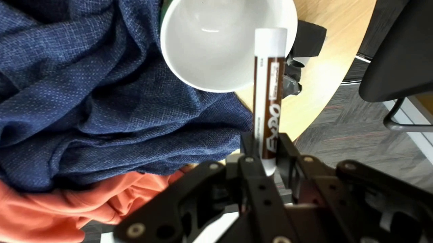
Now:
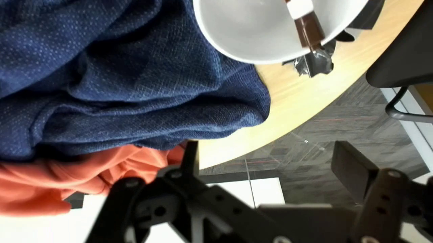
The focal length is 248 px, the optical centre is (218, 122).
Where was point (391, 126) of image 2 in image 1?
[405, 139]
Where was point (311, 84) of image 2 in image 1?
[291, 104]
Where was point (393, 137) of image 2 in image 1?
[410, 151]
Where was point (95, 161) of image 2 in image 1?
[103, 188]
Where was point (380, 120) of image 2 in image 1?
[391, 134]
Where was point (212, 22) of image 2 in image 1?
[182, 64]
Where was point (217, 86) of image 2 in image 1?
[197, 113]
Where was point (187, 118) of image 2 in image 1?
[179, 143]
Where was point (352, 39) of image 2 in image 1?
[303, 65]
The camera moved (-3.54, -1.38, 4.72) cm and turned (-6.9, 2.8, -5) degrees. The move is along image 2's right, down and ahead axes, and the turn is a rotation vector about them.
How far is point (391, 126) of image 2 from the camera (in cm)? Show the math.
In image 1: (405, 139)
Lens distortion: small
Corrected for the turn = (405, 139) rotated by (6.9, -2.8, 5) degrees = (385, 124)
Parallax in x = 385 - 391 = -6 px, too small to triangulate
Depth: about 254.2 cm
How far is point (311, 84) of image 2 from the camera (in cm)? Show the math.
In image 1: (291, 104)
Lens distortion: small
Corrected for the turn = (291, 104) rotated by (6.9, -2.8, 5) degrees = (282, 80)
Parallax in x = 282 - 311 = -29 px
Pixels from centre = 282 - 218 = 64 px
Depth = (focal length * move right - pixels from centre * move ahead) / parallax = (248 * (-3.54) - 64 * 4.72) / (-29) = (-877.92 - 302.08) / (-29) = -1180 / (-29) = 40.7 cm
